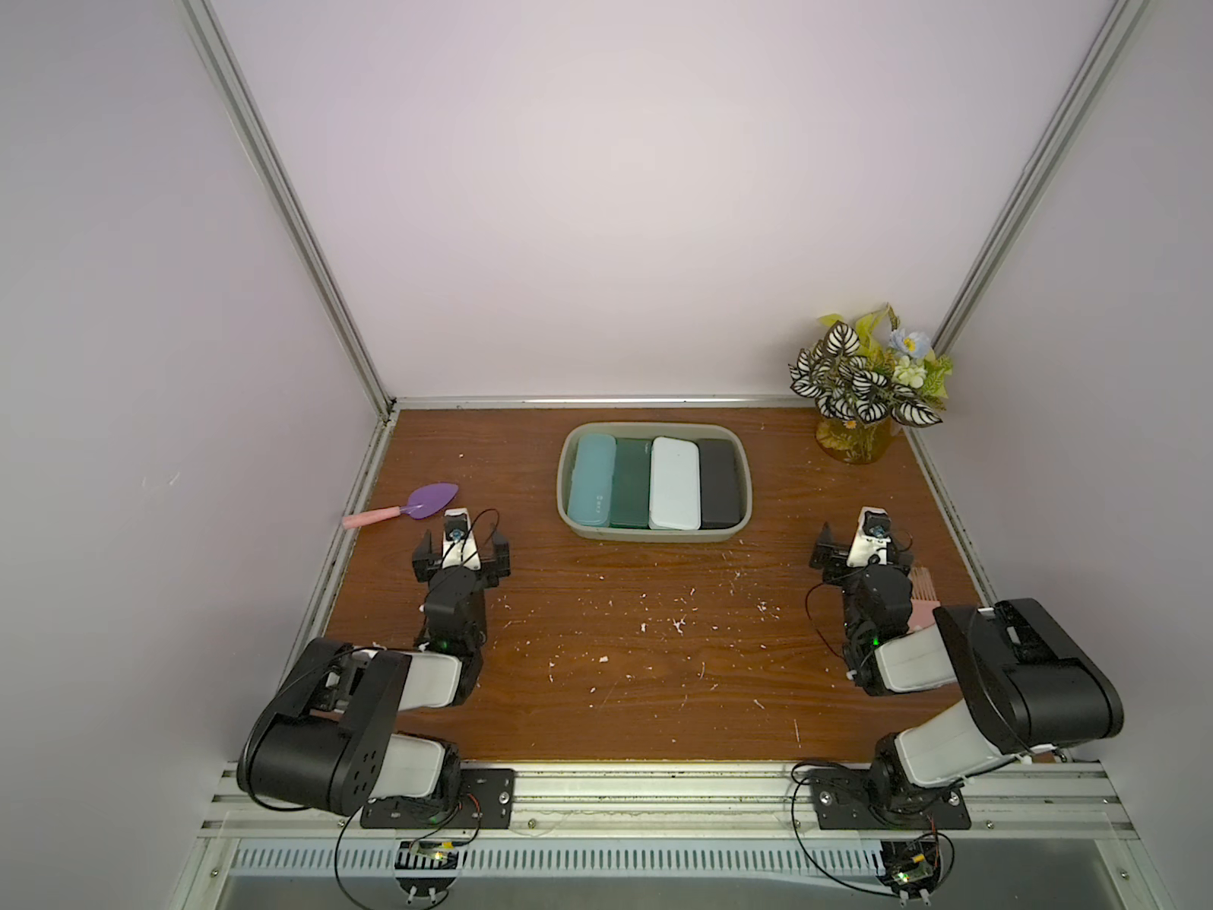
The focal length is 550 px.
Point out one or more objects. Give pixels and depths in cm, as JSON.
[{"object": "artificial plant in amber vase", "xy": [865, 377], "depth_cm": 88.8}, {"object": "purple and pink toy shovel", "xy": [429, 499], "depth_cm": 107.8}]
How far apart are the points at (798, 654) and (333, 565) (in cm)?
85.2
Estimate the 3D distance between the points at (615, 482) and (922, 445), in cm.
70.7
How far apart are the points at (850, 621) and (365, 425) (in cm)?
103.4
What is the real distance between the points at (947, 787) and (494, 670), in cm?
61.9
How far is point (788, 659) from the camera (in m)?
0.874
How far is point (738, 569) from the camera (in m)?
0.975
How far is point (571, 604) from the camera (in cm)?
94.4
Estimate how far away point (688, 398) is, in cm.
128.1
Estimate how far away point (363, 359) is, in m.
1.144
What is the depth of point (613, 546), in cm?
100.3
